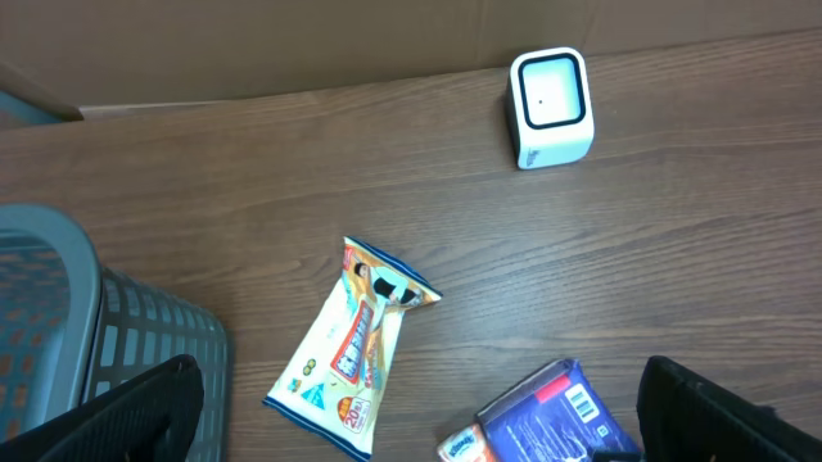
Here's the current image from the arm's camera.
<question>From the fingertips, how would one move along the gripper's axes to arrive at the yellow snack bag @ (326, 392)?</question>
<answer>Left: 3.7 inches; down: 11.4 inches; forward: 10.5 inches</answer>
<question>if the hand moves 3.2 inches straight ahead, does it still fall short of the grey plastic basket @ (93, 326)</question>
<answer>Yep</answer>
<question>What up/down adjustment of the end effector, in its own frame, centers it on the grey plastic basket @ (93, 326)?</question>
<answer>Down: 3.5 inches</answer>
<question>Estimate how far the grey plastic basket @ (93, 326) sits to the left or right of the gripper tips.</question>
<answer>Left: 7.5 inches</answer>
